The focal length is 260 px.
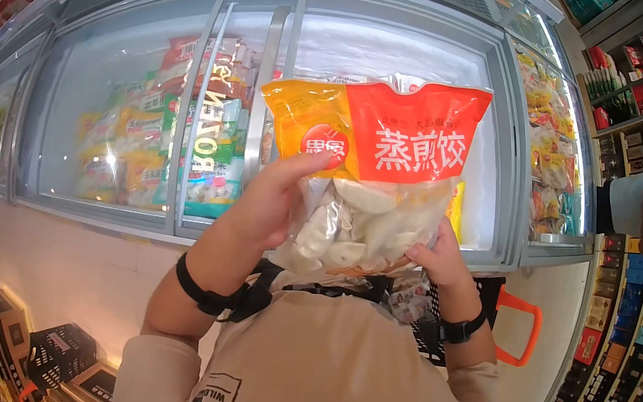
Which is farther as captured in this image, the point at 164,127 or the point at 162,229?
the point at 164,127

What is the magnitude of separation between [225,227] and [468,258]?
0.64 m

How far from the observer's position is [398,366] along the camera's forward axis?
0.778 ft

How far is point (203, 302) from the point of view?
0.850ft

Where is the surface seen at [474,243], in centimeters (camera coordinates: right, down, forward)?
(45.5, 12.3, 67.1)

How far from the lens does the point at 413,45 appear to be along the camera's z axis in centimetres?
68.9

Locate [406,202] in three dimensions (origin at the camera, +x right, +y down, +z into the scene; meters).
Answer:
(0.081, 0.001, 0.240)

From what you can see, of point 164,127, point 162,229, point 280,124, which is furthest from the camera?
point 164,127

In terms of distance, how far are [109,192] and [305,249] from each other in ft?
2.79

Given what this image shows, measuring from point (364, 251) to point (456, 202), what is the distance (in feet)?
2.10

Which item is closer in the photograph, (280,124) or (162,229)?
(280,124)

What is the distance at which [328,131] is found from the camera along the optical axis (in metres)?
0.24

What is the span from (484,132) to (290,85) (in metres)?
0.69

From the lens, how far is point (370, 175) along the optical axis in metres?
0.24

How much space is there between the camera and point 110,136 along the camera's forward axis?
66.8 cm

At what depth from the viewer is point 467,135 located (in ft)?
0.79

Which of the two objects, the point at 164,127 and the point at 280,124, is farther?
the point at 164,127

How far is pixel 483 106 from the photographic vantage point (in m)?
0.22

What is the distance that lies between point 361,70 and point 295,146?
78.0 centimetres

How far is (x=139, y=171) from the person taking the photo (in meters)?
0.76

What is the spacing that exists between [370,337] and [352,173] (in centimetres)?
19.4

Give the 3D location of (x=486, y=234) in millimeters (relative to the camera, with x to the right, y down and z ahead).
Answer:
(468, 92, 628)

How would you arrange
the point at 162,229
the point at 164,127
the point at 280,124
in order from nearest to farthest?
the point at 280,124, the point at 162,229, the point at 164,127
